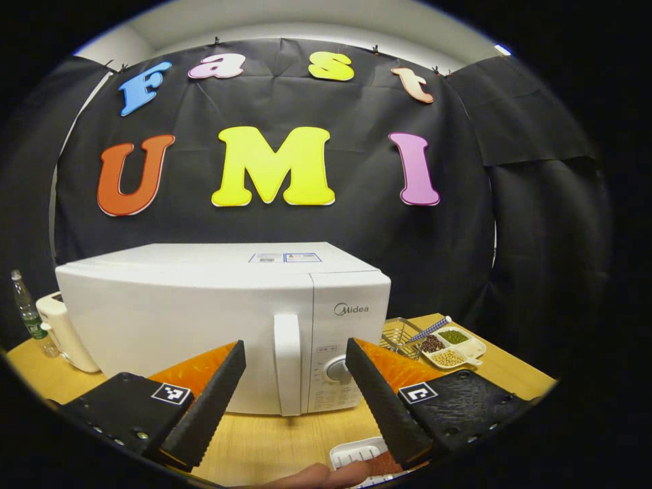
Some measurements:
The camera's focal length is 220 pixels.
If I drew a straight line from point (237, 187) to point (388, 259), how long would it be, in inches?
19.2 in
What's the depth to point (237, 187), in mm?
533 mm
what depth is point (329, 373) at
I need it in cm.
18.3 cm
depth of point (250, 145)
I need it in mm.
540 mm
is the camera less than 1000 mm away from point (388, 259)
Yes
